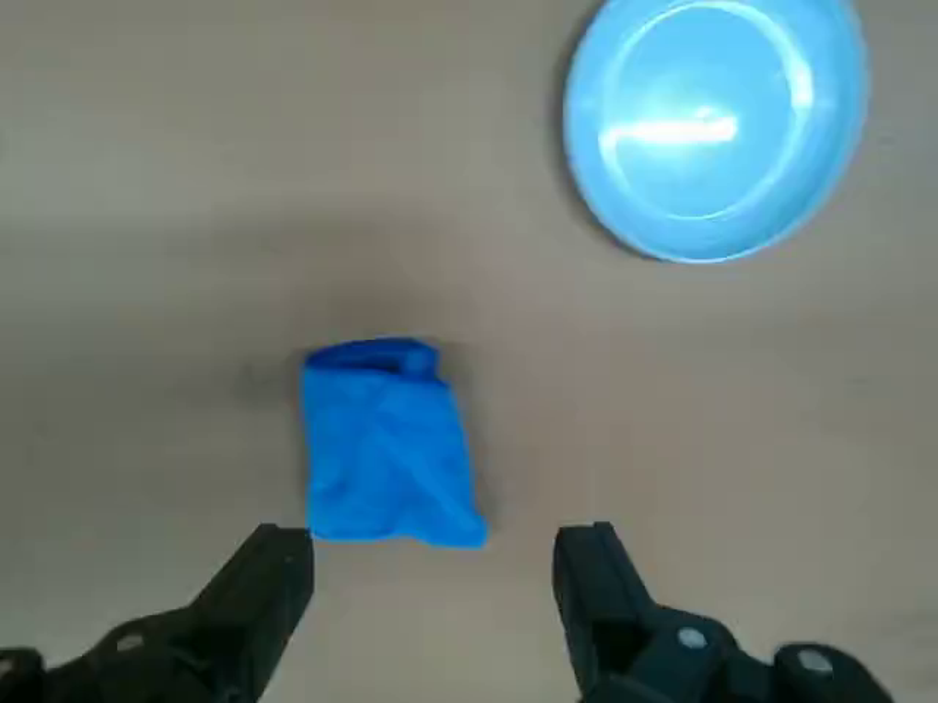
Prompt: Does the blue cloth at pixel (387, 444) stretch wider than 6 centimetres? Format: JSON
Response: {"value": true}

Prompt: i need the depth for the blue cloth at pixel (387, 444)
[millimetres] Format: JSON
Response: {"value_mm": 415}

